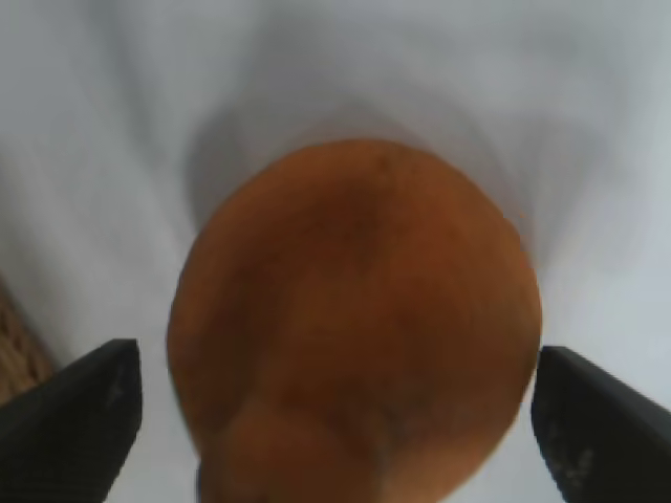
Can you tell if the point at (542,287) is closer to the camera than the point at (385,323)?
no
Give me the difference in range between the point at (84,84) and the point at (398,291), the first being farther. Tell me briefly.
That's about 1.7 inches.
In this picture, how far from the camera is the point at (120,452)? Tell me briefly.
I'd estimate 4.4 inches.
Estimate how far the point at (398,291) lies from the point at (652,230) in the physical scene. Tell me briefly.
Roughly 2.7 inches in a straight line.
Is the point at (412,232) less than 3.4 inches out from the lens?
no
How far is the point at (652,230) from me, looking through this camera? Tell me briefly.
5.3 inches or so.
